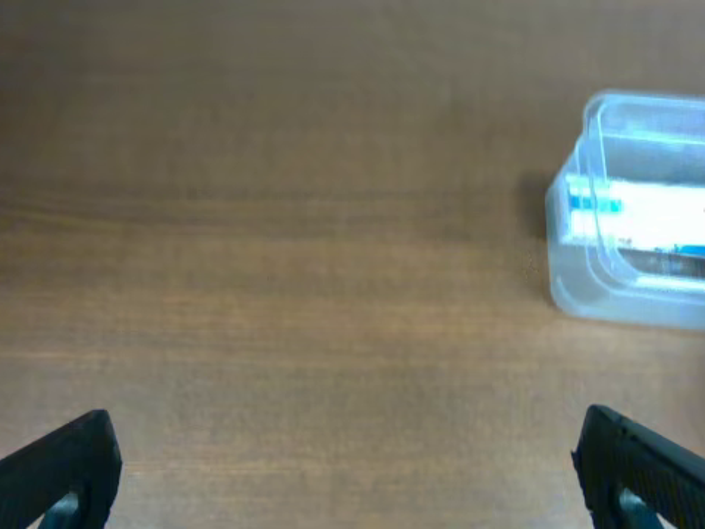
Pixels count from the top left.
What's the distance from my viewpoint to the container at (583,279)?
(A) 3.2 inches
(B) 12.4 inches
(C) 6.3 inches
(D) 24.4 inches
B
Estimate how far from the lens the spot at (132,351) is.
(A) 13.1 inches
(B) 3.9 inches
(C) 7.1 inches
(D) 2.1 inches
A
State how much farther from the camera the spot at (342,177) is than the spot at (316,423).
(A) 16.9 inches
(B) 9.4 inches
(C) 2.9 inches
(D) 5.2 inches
C
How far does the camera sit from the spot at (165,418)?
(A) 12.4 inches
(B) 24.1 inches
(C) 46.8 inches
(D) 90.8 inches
A
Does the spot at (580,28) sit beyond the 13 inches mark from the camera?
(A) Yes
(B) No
A
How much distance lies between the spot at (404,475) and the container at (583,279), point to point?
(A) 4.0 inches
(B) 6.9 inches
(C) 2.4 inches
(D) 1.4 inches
B
